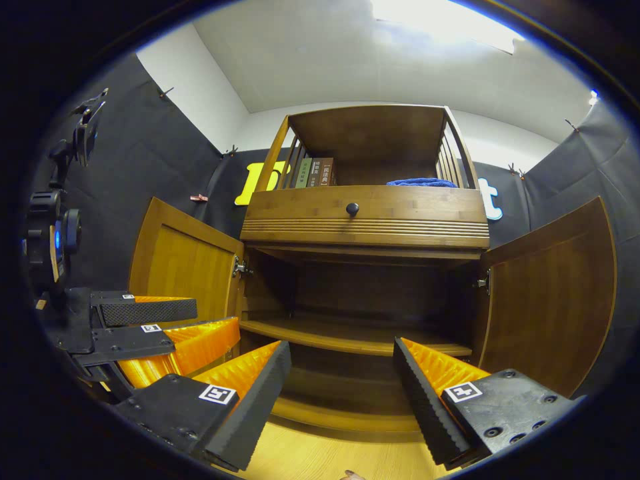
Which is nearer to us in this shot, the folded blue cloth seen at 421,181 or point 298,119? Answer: the folded blue cloth seen at 421,181
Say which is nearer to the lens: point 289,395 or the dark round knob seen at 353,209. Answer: the dark round knob seen at 353,209
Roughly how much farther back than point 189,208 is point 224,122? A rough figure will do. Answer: about 52 centimetres
